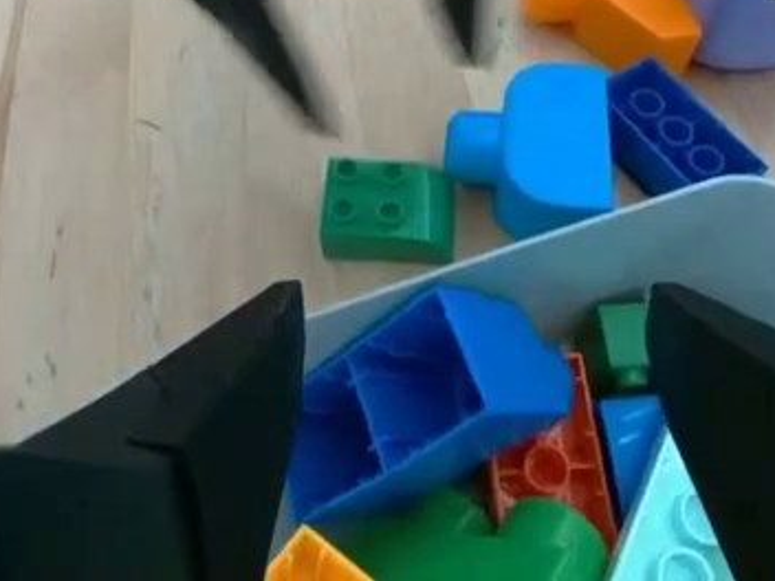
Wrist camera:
1. Not the length, the width: how wide is the green block seen at (388, 199)? Use a full sentence.
In reality, the green block seen at (388, 199) is 4.7 centimetres wide.
2. Estimate the distance between the camera and the dark blue block seen at (632, 417). Use a full sentence.
The dark blue block seen at (632, 417) has a depth from the camera of 19.4 centimetres.
